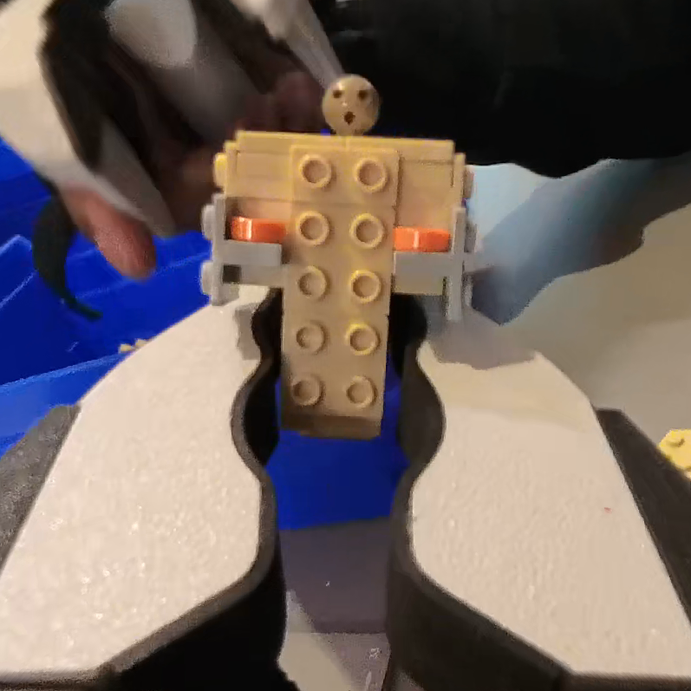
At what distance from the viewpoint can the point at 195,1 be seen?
19.0cm

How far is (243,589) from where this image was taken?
0.070 metres

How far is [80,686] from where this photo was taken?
6.1 centimetres

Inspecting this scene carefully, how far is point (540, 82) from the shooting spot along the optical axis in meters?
0.320

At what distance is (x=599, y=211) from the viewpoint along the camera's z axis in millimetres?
383

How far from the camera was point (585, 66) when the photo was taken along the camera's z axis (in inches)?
12.60

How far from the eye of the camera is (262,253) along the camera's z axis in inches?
3.88

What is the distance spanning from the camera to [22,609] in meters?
0.067
